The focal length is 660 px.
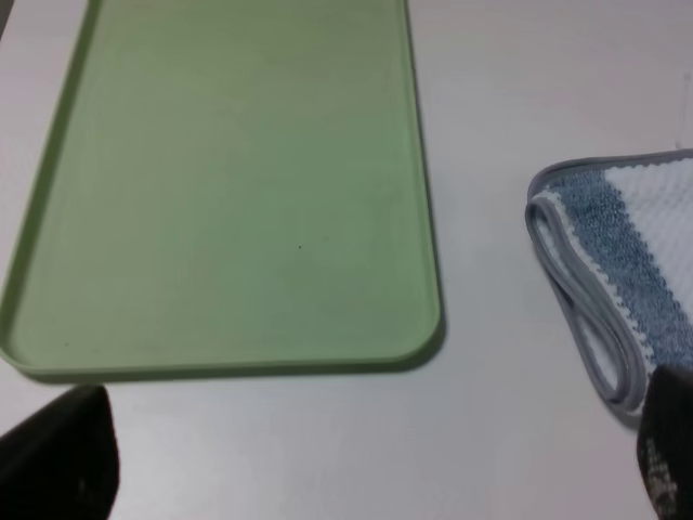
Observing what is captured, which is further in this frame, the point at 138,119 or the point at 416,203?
the point at 138,119

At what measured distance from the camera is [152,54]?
535 mm

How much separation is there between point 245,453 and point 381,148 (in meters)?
0.23

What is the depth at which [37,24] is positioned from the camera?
55.9cm

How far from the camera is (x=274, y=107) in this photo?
50.0cm

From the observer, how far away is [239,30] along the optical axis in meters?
0.55

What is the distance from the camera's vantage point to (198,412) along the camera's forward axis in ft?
1.21

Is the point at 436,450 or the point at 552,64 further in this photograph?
the point at 552,64

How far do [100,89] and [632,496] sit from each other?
0.46 m

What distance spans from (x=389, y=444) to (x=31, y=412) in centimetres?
19.9

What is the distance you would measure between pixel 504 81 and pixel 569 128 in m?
0.07

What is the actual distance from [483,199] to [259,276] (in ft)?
0.53

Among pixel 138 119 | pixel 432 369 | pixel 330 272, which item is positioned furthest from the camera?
pixel 138 119

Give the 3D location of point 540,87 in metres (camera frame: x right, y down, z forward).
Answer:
(0.151, -0.131, 0.511)

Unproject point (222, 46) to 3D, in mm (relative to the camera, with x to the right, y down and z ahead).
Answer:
(-99, -172, 540)

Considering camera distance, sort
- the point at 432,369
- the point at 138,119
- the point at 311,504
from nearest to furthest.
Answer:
the point at 311,504 < the point at 432,369 < the point at 138,119

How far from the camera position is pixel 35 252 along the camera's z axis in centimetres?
42.9

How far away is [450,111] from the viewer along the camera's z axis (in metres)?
0.50

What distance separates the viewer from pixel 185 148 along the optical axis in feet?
1.57

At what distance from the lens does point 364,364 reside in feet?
1.26

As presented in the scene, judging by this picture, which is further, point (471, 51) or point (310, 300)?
point (471, 51)

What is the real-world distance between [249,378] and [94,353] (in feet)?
0.30

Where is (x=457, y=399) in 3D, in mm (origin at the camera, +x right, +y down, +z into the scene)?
(64, 80, 371)
